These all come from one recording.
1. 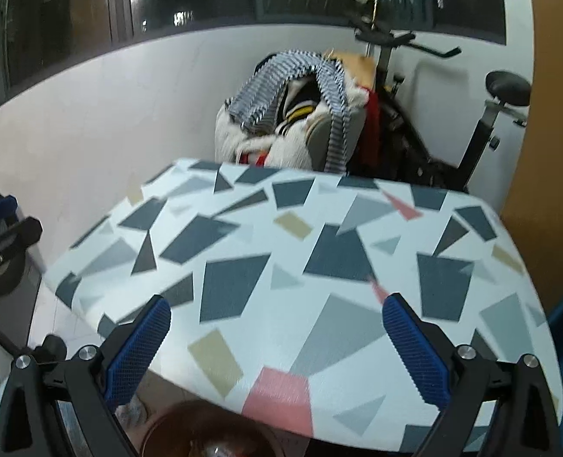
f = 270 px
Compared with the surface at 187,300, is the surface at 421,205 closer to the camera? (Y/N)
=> N
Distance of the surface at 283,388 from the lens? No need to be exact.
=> It's roughly 26 centimeters from the lens.
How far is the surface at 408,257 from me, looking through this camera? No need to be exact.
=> Close to 42 centimeters.
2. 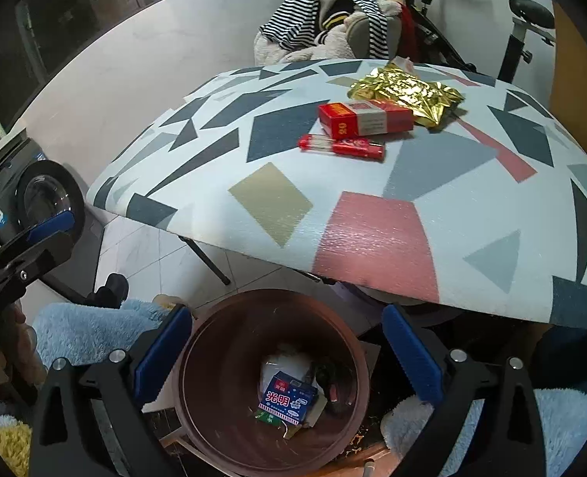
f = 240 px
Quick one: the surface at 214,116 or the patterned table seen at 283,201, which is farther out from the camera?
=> The surface at 214,116 is deeper.
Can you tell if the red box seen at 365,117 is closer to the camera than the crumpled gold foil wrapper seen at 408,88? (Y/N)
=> Y
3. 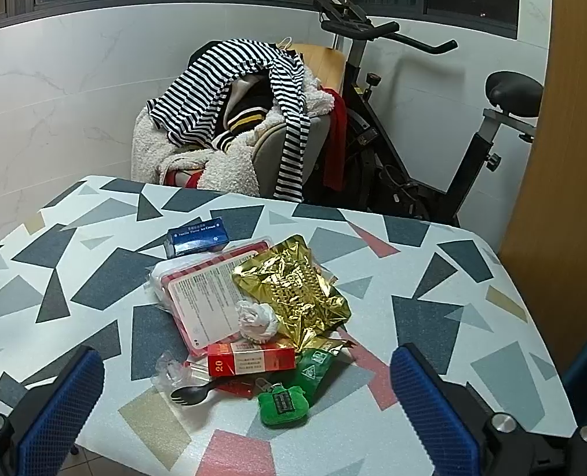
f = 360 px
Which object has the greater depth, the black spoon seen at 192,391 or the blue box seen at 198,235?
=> I'd go with the blue box.
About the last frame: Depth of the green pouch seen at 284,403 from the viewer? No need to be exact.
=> It's roughly 32 centimeters from the lens.
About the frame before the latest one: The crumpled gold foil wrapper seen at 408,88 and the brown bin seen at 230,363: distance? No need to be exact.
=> About 52 centimeters apart.
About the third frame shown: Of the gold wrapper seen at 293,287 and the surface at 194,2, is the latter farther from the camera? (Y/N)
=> Y
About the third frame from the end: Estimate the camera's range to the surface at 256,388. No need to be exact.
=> Looks like 27 centimeters.
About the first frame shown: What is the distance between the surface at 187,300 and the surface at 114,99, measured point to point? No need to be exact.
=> Straight line: 108 centimeters.
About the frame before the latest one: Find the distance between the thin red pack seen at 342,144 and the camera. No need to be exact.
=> Roughly 20 centimeters.
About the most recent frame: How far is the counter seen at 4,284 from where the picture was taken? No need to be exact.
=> Roughly 44 centimeters from the viewpoint.
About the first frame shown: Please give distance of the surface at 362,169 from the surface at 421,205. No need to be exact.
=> I get 59 centimeters.
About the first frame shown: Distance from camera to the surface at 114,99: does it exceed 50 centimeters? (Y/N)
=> Y
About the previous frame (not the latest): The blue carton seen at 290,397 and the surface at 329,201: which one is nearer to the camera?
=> Should be the surface at 329,201.
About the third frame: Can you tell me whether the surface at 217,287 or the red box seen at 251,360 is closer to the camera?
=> Looks like the red box seen at 251,360.
